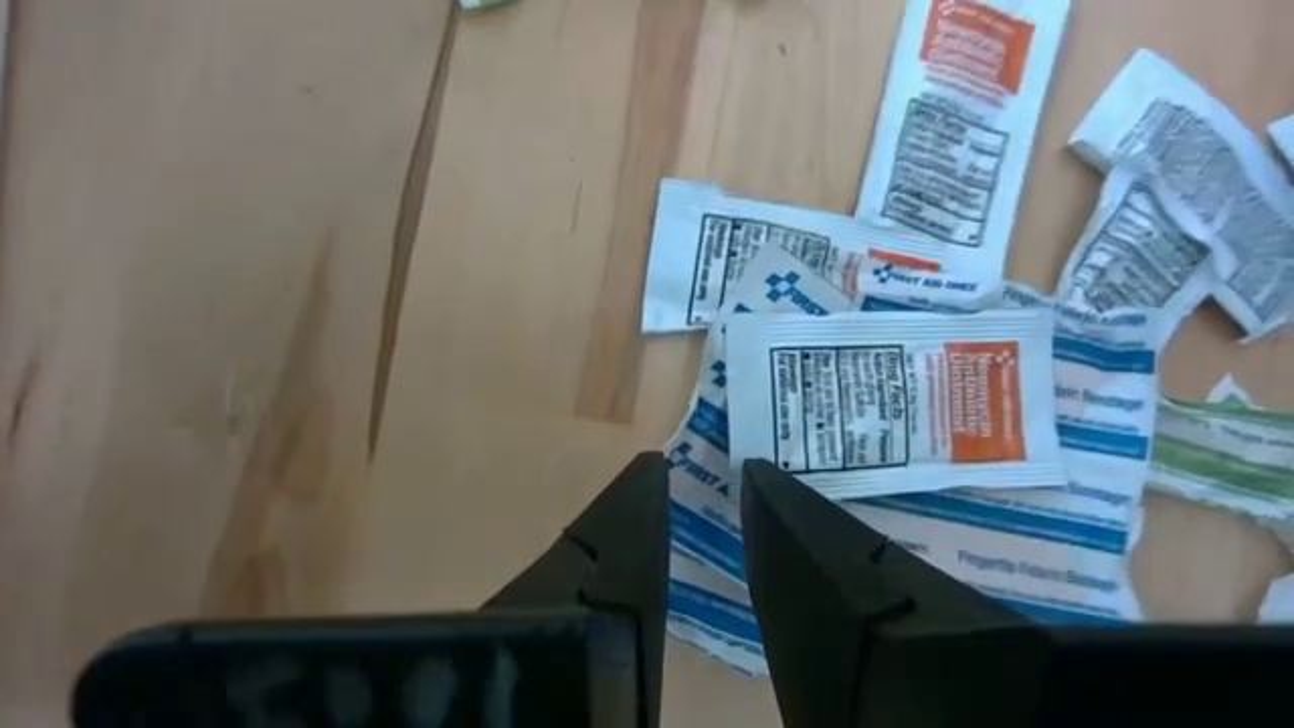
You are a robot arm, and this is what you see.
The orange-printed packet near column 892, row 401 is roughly 3.3 cm across.
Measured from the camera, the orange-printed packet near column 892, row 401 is 11.9 cm away.
